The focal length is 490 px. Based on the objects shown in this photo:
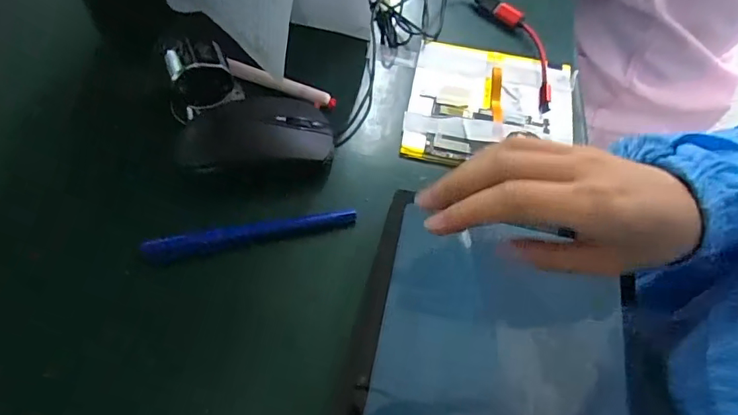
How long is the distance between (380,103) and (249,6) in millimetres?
121

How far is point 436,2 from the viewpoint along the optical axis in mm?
453

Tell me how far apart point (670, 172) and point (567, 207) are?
0.07 metres

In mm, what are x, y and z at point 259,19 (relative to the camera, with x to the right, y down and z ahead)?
(-74, -127, 330)

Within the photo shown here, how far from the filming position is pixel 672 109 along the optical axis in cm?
86.6

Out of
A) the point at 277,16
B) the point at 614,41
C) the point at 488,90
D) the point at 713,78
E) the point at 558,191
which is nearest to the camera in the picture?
the point at 558,191

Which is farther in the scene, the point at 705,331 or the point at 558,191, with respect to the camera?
the point at 705,331

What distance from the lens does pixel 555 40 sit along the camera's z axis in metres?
0.71

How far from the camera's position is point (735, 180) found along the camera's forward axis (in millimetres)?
244

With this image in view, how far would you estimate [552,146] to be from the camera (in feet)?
0.78

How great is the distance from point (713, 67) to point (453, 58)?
59.0 cm

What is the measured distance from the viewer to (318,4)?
391mm

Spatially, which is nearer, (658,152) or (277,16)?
(658,152)

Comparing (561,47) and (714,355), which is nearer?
(714,355)

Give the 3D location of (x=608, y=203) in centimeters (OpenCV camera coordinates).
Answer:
(10.7, -0.2, 21.8)

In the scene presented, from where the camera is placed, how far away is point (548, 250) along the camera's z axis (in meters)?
0.24

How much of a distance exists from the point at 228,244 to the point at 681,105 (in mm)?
851

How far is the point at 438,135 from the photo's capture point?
368mm

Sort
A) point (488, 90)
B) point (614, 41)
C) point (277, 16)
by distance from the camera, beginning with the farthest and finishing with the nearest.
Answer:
1. point (614, 41)
2. point (488, 90)
3. point (277, 16)

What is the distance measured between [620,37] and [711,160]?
0.54 meters

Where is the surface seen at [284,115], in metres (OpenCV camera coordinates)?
(-0.059, -0.063, 0.336)

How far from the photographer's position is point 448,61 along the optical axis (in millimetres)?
413

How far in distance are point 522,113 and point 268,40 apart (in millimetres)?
202
